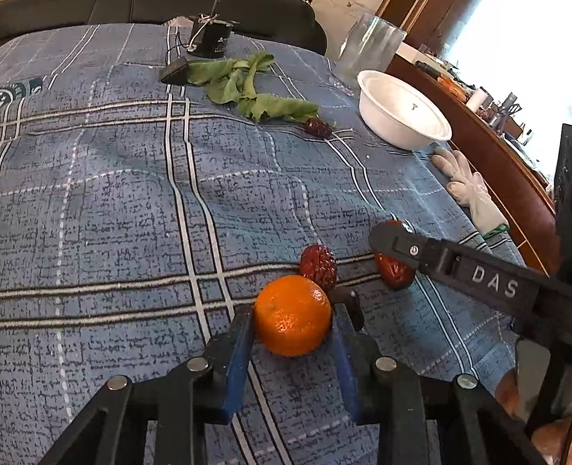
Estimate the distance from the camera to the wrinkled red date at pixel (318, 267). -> approx. 14.4 cm
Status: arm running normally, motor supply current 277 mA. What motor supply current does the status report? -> 277 mA
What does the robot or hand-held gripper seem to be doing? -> It seems to be picking up a round orange fruit from a cloth-covered surface.
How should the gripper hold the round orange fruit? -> Close the jaws gently around its sides so the soft fruit isn't squashed.
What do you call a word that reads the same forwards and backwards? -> A palindrome
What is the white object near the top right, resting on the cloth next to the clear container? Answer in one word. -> Bowl
